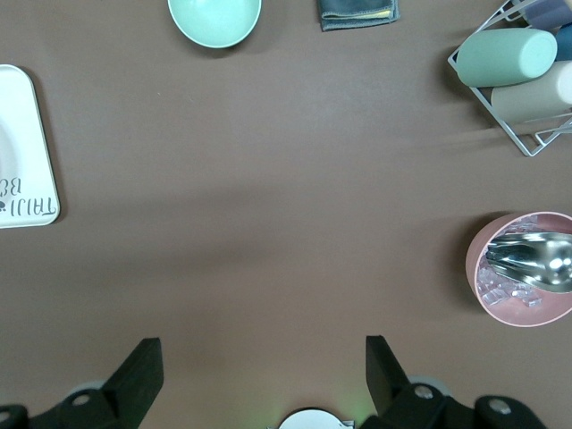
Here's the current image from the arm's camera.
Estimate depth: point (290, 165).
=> 60.0 cm
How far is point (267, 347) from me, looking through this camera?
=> 67.7 cm
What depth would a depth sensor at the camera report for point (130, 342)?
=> 67.1 cm
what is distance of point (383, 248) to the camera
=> 63.5 cm
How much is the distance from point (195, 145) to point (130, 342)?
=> 40.6 cm
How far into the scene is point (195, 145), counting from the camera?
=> 59.0 cm
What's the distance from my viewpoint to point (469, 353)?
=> 68.7 cm
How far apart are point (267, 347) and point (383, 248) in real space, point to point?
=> 29.6 cm
